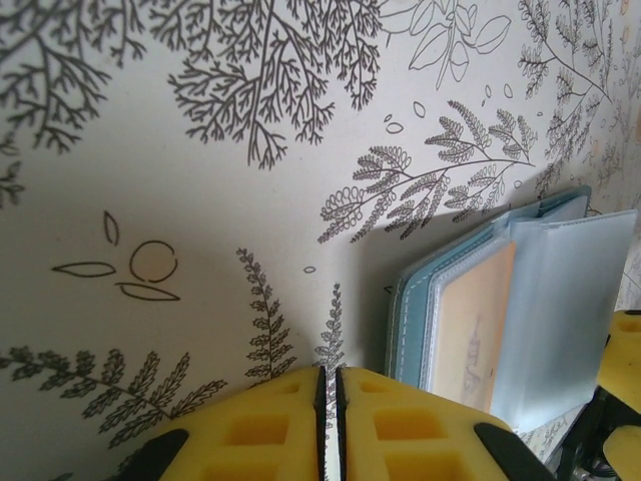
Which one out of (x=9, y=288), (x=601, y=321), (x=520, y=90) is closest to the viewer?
(x=9, y=288)

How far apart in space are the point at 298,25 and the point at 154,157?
1.39 inches

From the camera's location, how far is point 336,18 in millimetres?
75

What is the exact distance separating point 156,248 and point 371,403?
4.6 centimetres

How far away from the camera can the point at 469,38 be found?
105mm

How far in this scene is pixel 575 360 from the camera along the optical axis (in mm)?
161

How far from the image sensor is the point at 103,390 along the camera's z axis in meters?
0.062

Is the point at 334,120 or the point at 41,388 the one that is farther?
the point at 334,120

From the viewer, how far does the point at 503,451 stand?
0.055 meters

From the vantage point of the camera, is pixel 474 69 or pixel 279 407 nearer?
pixel 279 407

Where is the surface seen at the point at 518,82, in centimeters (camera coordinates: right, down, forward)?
(6.5, -5.3, 12.9)

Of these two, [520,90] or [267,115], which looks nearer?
[267,115]

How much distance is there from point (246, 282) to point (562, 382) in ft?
0.493

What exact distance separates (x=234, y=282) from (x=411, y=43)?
6.7cm

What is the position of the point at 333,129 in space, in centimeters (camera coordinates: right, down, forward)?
(0.2, -2.3, 8.1)

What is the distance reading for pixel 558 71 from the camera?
14.7 centimetres

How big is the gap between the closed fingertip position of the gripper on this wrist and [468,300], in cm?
4.7

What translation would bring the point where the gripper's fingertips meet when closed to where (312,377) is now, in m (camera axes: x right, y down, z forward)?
(-0.004, -0.006, -0.011)

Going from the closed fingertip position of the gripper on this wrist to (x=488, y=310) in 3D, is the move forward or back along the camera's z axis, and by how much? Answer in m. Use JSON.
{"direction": "forward", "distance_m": 0.033}

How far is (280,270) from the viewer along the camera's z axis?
8.0 cm

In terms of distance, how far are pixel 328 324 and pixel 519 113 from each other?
101mm

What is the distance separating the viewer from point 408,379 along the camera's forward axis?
0.104 meters

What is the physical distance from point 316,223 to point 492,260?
2.57 inches

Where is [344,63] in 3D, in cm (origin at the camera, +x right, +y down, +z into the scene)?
(0.4, -3.6, 7.9)

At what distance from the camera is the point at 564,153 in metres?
0.172

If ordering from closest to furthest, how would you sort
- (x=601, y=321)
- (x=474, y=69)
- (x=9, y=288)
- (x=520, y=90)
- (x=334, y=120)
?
(x=9, y=288) → (x=334, y=120) → (x=474, y=69) → (x=520, y=90) → (x=601, y=321)

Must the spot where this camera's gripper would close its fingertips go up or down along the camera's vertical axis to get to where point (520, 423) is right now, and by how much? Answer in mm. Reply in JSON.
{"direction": "down", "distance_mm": 37}
